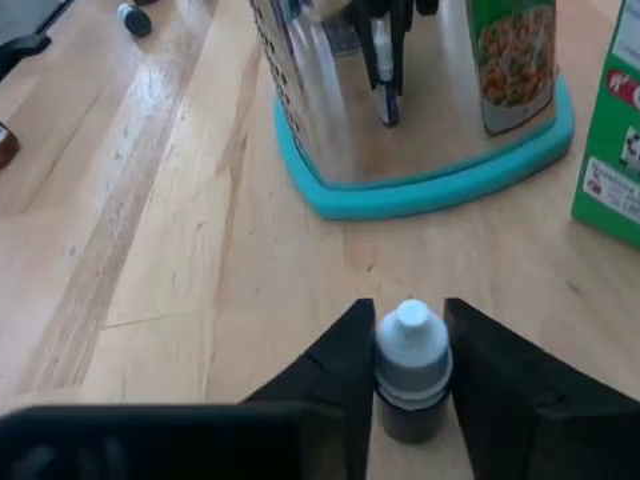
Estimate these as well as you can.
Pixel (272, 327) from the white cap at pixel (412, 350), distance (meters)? 0.070
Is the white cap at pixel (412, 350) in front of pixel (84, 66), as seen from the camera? Yes
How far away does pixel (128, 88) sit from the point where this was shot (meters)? 0.302
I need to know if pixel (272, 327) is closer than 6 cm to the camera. No
